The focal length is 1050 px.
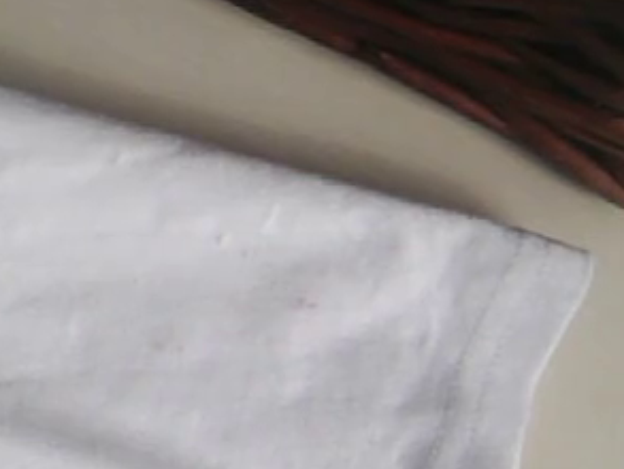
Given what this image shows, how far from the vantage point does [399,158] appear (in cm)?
28.0

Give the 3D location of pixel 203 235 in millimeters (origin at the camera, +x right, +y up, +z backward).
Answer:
(-27, 0, -262)

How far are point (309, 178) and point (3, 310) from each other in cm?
8.4

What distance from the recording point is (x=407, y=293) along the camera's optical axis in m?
0.27

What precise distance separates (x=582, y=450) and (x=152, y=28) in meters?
0.15

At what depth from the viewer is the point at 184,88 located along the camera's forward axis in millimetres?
272

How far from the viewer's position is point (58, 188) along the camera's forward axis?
0.837 ft

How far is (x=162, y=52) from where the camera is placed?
10.73 inches

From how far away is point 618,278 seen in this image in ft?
0.94

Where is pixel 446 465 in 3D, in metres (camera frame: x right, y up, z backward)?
(0.033, -0.058, -0.265)

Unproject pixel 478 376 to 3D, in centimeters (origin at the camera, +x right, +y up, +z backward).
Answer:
(4.1, -3.6, -27.2)

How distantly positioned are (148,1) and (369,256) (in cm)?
8.8

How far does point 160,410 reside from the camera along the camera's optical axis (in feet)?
0.82

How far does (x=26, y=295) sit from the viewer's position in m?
0.25

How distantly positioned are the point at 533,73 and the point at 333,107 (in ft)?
0.17

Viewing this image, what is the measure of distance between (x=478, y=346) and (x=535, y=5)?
0.09 metres

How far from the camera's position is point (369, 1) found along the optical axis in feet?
0.81
